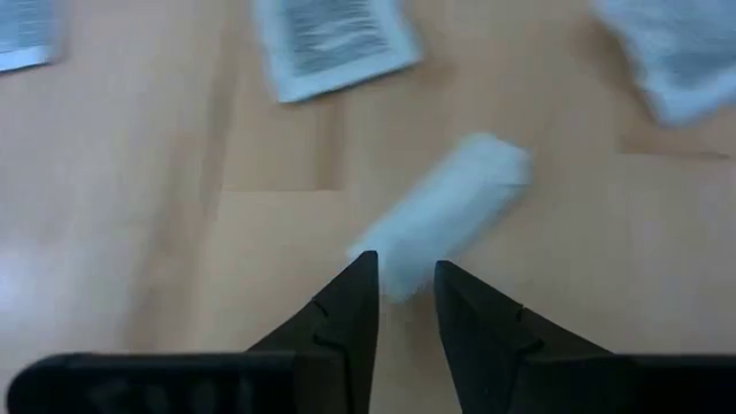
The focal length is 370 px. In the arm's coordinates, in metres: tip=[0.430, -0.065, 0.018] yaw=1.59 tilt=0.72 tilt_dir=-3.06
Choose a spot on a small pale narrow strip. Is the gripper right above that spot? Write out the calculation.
Small pale narrow strip: pixel (443, 219)
Where the gripper would land: (405, 277)
Gap right in the picture ≈ 0.012 m
Gap up in the picture ≈ 0.018 m
Picture right, in the arm's axes = (cos(yaw), sin(yaw)) = (cos(1.59), sin(1.59)) = (-0.019, 1.000)
Picture up, in the arm's axes = (-sin(yaw), cos(yaw)) = (-1.000, -0.019)
Move = gap right × picture right + gap up × picture up = 0.012 × (-0.019, 1.000) + 0.018 × (-1.000, -0.019) = (-0.018, 0.012) m
Goal = tip + move = (0.430, -0.065) + (-0.018, 0.012) = (0.412, -0.053) m
Length of the move = √((-0.018)² + 0.012²) = 0.022 m
Lined up (within 0.02 m)? 0.022 ≥ 0.02, so no
